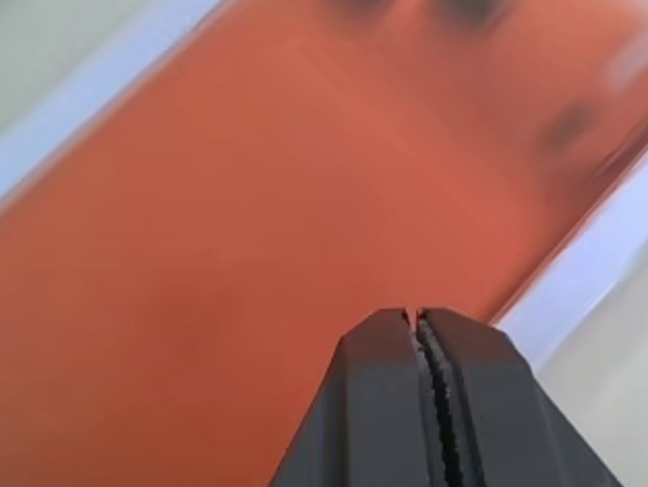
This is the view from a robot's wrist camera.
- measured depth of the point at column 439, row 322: 86 mm
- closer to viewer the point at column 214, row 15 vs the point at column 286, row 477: The point at column 286, row 477
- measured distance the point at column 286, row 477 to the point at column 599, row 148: 101 mm
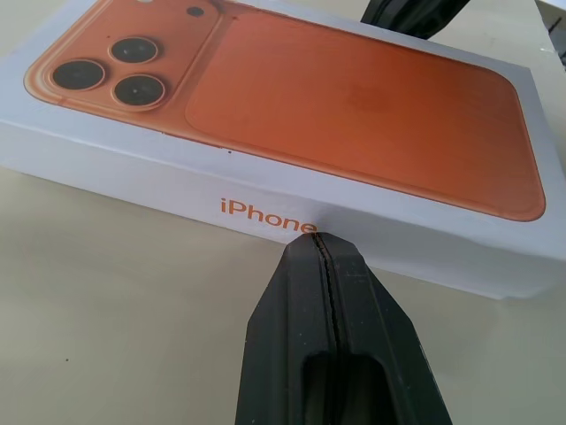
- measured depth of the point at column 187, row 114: 96 mm
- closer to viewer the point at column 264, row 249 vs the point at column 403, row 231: The point at column 403, row 231
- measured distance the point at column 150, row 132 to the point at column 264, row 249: 50 mm
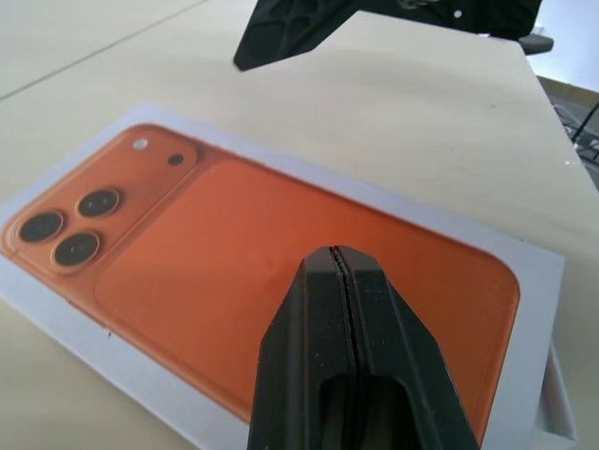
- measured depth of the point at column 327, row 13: 139 mm
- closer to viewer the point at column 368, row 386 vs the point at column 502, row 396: The point at column 368, row 386
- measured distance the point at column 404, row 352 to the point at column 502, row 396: 49 mm
